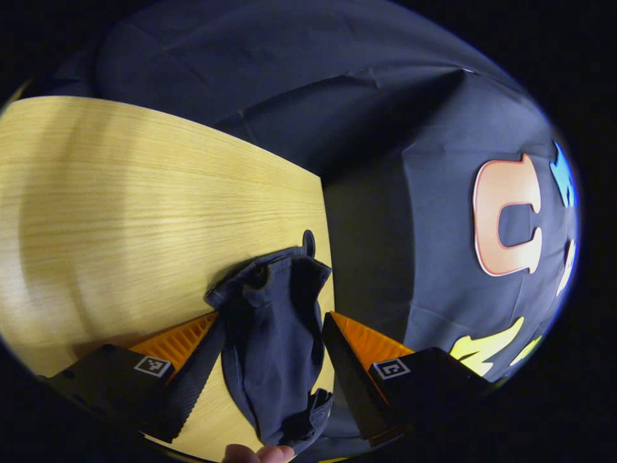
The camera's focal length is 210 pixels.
Query: Tell me how far into the scene pixel x=323, y=133 sits, measured from the camera.
(A) 26.8 cm
(B) 17.8 cm
(C) 11.8 cm
(D) 40.4 cm
Result: D
Query: Tell me how far into the scene pixel x=373, y=219 sits, measured from the camera.
(A) 38.1 cm
(B) 63.1 cm
Result: A
Query: Tell me how far into the scene pixel x=340, y=212 sits, measured from the camera.
(A) 41.8 cm
(B) 14.7 cm
(C) 24.8 cm
(D) 8.7 cm
Result: A
Query: Tell me how far into the scene pixel x=175, y=93 sits, measured from the camera.
(A) 30.6 cm
(B) 65.4 cm
Result: A
Query: Tell me how far into the scene pixel x=411, y=269 sits, measured from the camera.
(A) 60.9 cm
(B) 11.2 cm
(C) 34.6 cm
(D) 19.7 cm
Result: C
Query: Tell me how far into the scene pixel x=337, y=114 sits, measured from the camera.
(A) 131.4 cm
(B) 37.7 cm
(C) 57.2 cm
(D) 86.7 cm
Result: B
Query: Give me the depth of pixel x=449, y=210.
(A) 31.7 cm
(B) 7.7 cm
(C) 15.7 cm
Result: A
Query: Let me check the distance from pixel x=323, y=133 to pixel x=175, y=93.
(A) 38.0 cm
(B) 53.7 cm
Result: A
